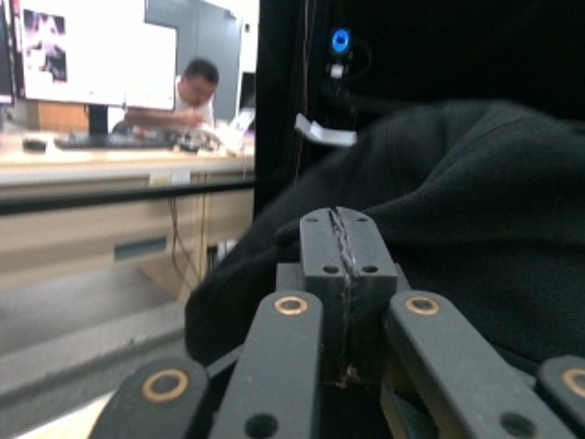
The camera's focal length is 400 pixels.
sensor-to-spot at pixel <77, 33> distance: 1.28 m
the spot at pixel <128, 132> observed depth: 1.50 m
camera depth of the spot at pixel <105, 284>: 1.85 m
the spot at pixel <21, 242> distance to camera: 1.20 m
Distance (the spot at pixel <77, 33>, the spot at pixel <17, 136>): 0.39 m
